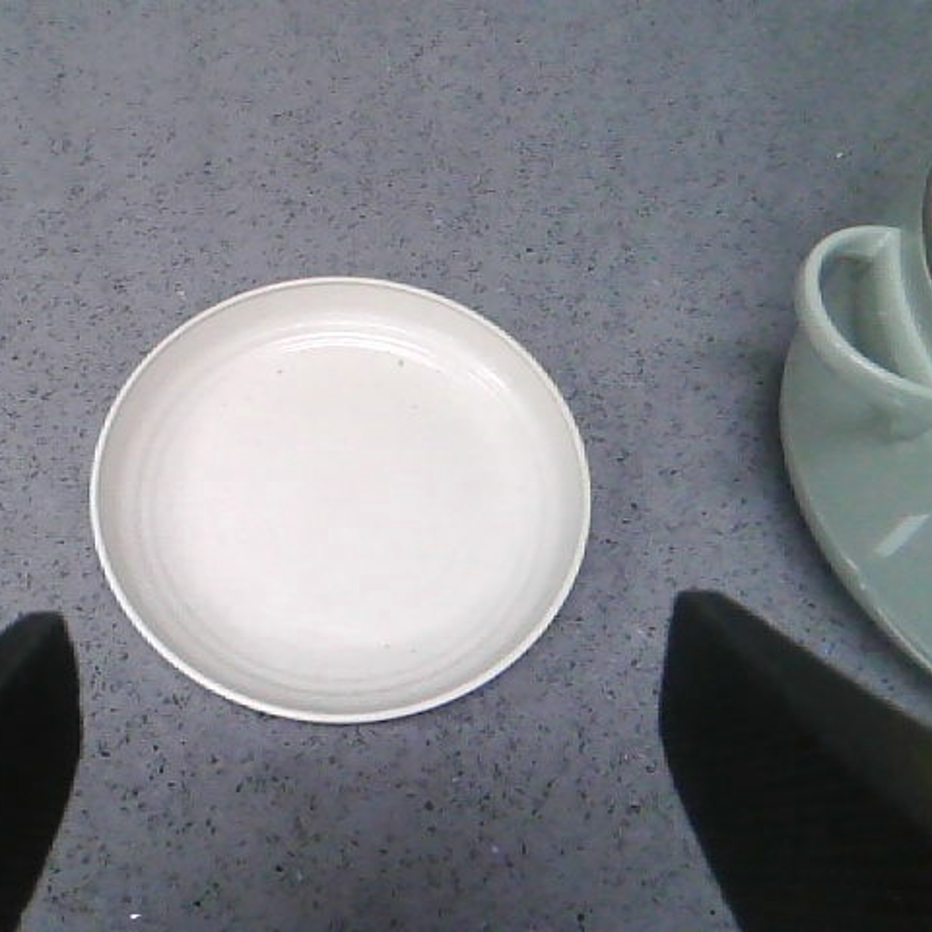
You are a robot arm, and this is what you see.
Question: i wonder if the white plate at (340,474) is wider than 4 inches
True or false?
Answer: True.

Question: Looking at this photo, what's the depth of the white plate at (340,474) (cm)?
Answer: 40.3 centimetres.

